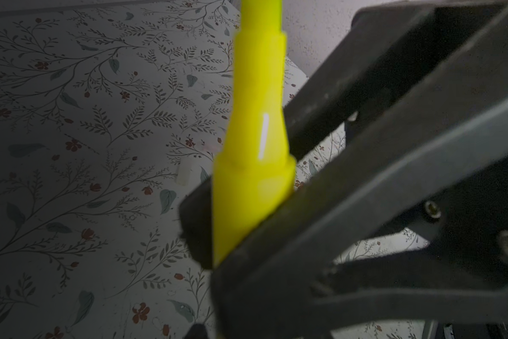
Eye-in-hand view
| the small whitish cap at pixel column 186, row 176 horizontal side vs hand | Left. |
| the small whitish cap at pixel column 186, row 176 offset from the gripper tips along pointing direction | 11.0 inches. |
